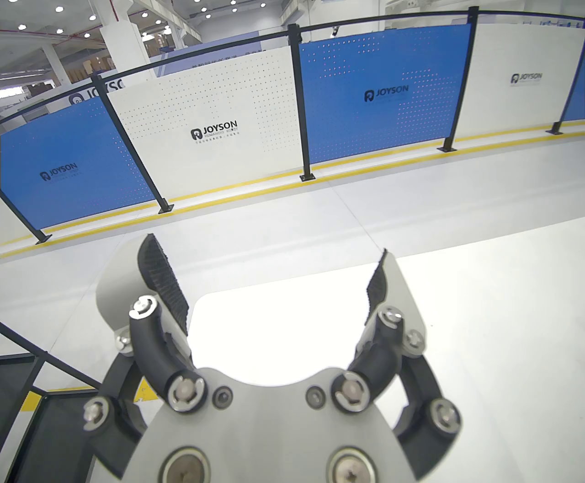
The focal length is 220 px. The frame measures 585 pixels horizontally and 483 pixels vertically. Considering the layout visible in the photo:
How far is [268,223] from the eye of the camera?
1.693m

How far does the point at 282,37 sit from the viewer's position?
151.3 centimetres

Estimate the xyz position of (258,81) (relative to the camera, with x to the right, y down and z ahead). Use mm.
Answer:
(-137, -1228, 1607)

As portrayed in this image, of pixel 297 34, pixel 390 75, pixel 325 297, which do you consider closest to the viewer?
pixel 325 297

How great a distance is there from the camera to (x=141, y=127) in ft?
5.582

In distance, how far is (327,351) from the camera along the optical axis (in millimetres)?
346

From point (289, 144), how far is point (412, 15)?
1.286m

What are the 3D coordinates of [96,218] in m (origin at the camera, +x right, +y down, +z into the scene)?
(-1.858, -0.264, 2.175)

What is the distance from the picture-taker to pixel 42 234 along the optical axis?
2.081 meters

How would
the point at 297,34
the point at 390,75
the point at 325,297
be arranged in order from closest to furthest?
the point at 325,297, the point at 297,34, the point at 390,75

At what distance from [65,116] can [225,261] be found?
167.6cm

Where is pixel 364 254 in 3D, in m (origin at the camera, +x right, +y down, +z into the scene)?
(0.530, 0.060, 1.313)

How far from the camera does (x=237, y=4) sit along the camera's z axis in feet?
14.906

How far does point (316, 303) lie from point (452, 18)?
249.7cm

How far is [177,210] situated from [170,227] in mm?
245

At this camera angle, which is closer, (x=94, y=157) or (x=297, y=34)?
(x=297, y=34)

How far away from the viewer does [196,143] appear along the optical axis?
1.836m

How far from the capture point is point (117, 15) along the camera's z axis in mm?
3460

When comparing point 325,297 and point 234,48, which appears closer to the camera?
point 325,297

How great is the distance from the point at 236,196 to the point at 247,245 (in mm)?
684

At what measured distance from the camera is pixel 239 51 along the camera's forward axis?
148.0cm

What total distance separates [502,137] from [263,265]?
9.086 feet

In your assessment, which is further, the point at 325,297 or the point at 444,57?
the point at 444,57
